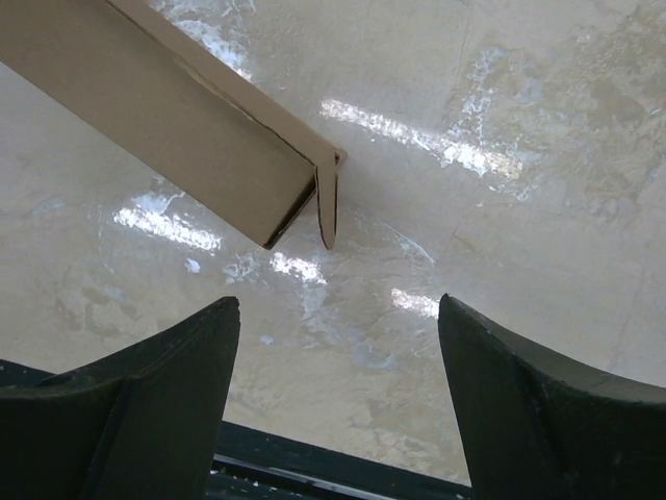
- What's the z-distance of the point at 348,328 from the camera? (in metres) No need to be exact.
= 0.28
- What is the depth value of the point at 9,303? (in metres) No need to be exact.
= 0.28
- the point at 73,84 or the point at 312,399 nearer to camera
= point at 73,84
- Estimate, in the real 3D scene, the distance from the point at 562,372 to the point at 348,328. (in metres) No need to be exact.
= 0.21
